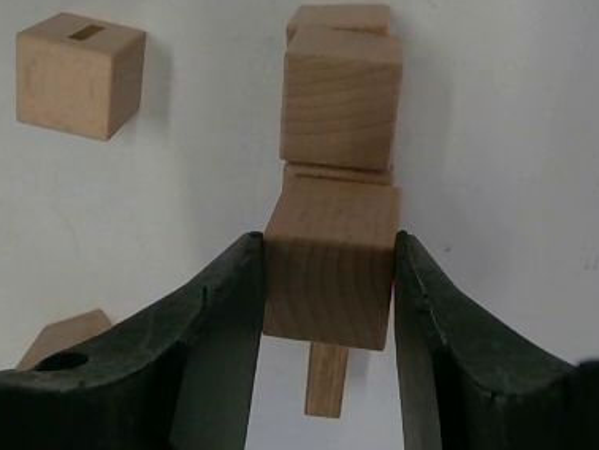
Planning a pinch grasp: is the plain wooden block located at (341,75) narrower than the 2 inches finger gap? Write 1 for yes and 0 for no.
1
